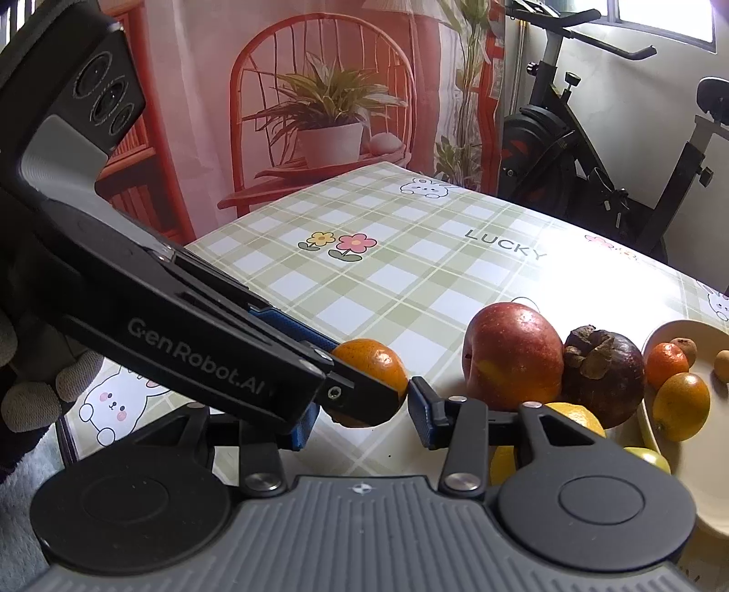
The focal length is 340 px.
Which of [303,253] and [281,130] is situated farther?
[281,130]

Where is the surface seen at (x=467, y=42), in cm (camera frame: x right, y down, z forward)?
(29.4, -71.5, 70.8)

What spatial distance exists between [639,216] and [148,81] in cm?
120.6

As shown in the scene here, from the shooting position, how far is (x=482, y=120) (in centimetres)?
95.8

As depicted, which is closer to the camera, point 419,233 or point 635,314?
point 635,314

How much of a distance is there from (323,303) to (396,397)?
15.1 centimetres

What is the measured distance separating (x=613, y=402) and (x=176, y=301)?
0.194m

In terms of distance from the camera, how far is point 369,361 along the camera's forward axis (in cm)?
15.2

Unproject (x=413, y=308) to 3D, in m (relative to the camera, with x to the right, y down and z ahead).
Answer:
(0.042, 0.006, 0.270)

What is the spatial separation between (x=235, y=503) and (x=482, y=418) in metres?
0.067

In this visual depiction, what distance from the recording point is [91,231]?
62mm

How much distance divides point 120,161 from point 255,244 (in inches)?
13.69

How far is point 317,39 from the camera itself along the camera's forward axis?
512mm

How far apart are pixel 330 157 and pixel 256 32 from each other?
30.3 centimetres

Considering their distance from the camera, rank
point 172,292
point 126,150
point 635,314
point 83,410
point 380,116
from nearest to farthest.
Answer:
point 172,292 < point 83,410 < point 635,314 < point 126,150 < point 380,116

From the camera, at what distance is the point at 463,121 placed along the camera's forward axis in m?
0.897

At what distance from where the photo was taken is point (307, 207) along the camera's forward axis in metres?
0.442

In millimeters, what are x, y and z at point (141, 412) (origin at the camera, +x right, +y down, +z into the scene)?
(-157, 80, 197)

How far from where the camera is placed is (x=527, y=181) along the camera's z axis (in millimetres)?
1076

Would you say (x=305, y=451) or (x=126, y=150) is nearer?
(x=305, y=451)

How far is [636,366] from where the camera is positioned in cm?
13.6

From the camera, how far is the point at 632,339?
0.218 metres

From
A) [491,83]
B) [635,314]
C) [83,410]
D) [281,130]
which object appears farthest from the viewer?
[491,83]
